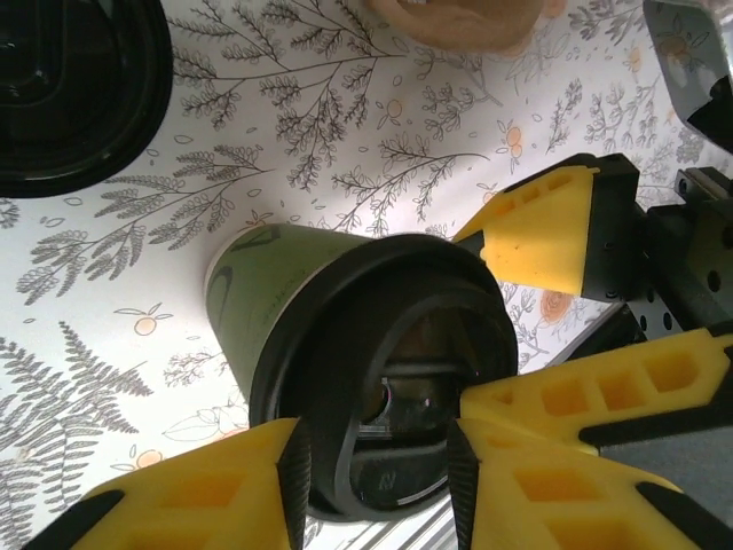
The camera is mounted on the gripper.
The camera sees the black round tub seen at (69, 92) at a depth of 0.149 metres.
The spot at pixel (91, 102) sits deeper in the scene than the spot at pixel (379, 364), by 0.049 metres.
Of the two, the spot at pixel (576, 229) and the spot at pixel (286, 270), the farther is the spot at pixel (576, 229).
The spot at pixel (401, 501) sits 0.125 metres from the camera.
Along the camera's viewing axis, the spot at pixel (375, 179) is 0.237 metres out.
